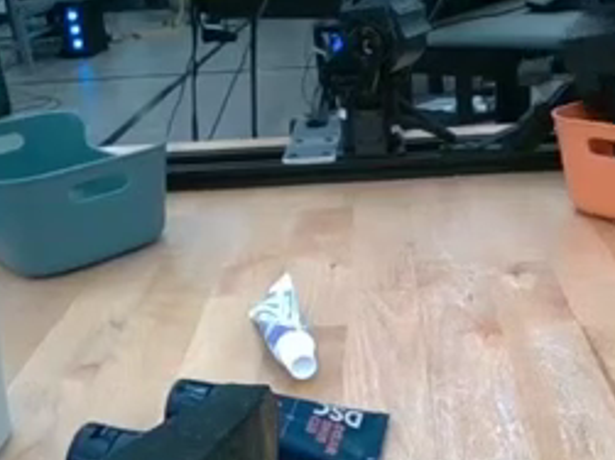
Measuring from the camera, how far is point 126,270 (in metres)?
0.60

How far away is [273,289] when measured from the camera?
499 mm

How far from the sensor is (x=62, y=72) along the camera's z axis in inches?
176.23

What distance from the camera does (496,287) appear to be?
0.51 m

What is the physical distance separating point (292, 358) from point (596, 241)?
0.26 meters

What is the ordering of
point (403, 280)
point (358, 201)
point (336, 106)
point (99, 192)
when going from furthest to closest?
point (336, 106) > point (358, 201) > point (99, 192) > point (403, 280)

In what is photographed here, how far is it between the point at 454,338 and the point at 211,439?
15.32 inches

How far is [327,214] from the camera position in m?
0.67

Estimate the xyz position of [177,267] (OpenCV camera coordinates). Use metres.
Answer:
(-0.093, 0.029, 0.598)

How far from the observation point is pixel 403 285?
53.2 cm

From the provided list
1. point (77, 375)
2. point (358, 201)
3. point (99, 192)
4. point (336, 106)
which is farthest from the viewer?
point (336, 106)

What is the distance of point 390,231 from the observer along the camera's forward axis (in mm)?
625

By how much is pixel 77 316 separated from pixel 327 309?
0.16 meters

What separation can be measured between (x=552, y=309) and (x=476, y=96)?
0.73 metres

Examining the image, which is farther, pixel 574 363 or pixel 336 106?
pixel 336 106

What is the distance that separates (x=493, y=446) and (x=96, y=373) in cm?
23.3

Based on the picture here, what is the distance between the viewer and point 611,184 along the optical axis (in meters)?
0.57

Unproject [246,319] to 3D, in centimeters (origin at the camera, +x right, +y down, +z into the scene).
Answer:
(-3.7, 5.7, 51.0)

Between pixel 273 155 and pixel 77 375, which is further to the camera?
pixel 273 155

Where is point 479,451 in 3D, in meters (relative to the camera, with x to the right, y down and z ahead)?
(0.080, 0.103, 0.358)

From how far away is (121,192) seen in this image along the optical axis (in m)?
0.60

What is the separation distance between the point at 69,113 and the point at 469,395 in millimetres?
500

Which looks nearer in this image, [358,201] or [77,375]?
[77,375]
